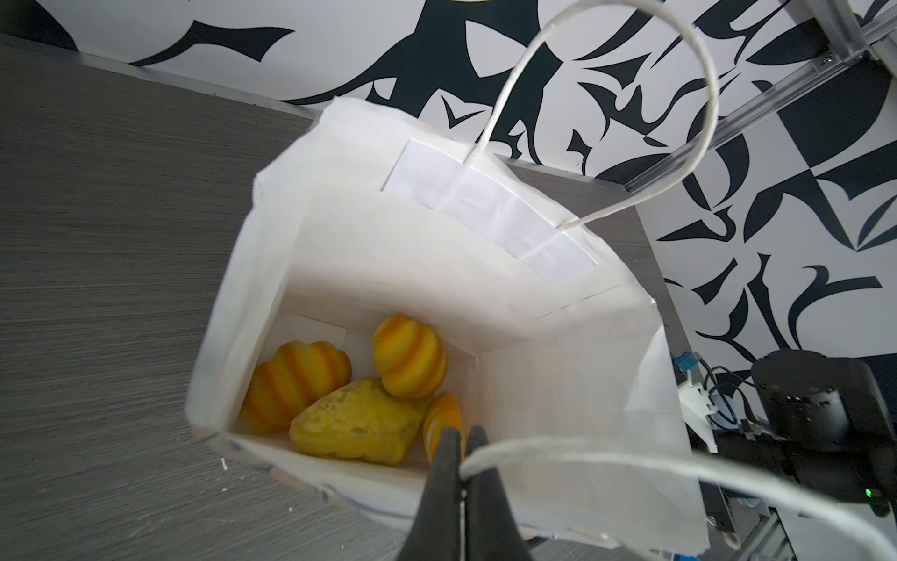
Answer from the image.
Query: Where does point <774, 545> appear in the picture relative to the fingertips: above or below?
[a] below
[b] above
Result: [a]
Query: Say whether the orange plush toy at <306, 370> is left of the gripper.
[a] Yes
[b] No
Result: [a]
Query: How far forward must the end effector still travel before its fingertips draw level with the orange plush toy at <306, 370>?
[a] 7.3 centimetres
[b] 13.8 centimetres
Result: [b]
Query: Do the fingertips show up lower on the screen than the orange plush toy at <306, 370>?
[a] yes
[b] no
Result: [a]
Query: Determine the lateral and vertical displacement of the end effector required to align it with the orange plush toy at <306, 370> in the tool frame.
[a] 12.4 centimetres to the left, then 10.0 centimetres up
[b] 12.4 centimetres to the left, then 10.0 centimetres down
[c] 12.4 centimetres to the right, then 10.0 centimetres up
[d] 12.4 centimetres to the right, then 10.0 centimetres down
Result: [b]
